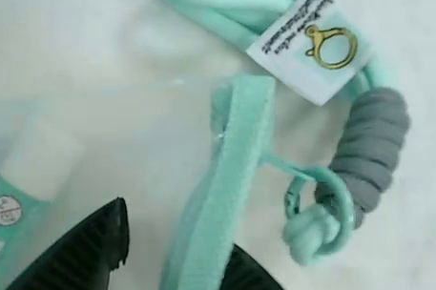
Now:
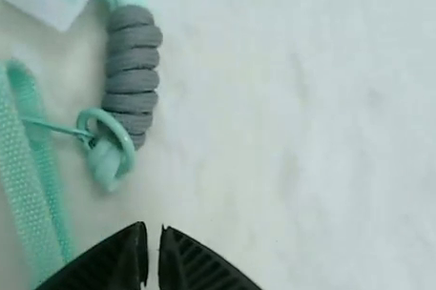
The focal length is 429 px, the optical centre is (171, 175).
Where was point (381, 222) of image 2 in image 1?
out of view
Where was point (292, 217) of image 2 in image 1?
out of view
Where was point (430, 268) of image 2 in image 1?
out of view
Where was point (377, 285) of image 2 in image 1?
out of view
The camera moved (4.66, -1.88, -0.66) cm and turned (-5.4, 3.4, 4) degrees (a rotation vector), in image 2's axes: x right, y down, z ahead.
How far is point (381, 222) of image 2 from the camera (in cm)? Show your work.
In image 1: out of view, so can't triangulate
Depth ≈ 14.0 cm
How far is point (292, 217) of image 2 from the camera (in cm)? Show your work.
In image 1: out of view, so can't triangulate
Depth ≈ 14.3 cm
